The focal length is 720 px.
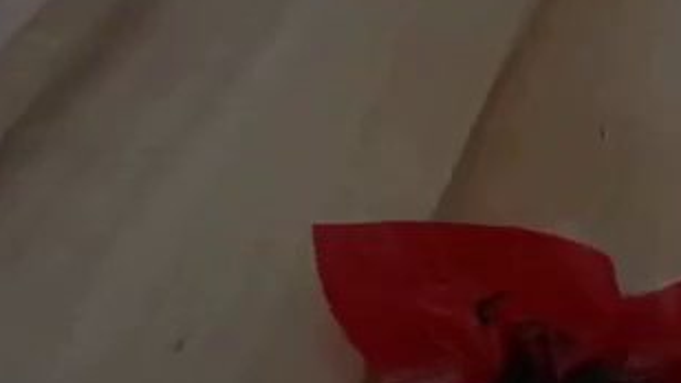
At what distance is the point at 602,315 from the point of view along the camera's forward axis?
104 mm

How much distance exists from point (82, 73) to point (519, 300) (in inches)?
3.80

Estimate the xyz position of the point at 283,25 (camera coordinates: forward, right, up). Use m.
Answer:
(0.158, -0.011, 0.034)

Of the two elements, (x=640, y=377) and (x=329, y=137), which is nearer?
(x=640, y=377)

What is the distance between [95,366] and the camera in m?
0.120

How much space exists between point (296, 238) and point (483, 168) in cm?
3.8

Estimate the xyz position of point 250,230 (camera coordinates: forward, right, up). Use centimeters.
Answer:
(13.2, -1.5, -0.7)

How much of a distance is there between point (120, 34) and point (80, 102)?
18 mm

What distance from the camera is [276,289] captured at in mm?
125

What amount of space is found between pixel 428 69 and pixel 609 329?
0.228ft

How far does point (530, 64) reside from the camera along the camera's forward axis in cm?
14.9

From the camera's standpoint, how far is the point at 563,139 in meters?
0.138

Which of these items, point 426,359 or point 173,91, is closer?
point 426,359

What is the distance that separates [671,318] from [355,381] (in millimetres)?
51

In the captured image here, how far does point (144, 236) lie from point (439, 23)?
0.243 feet

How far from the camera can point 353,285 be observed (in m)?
0.111

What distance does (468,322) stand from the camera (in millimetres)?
105

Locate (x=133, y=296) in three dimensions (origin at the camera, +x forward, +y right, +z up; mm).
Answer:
(127, -33, -18)

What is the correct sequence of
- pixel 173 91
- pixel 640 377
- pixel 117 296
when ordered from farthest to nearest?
pixel 173 91, pixel 117 296, pixel 640 377

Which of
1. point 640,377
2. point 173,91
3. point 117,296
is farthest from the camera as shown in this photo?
point 173,91

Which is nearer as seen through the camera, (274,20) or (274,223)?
(274,223)

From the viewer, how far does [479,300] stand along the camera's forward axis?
107 mm

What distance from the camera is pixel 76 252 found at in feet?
0.432
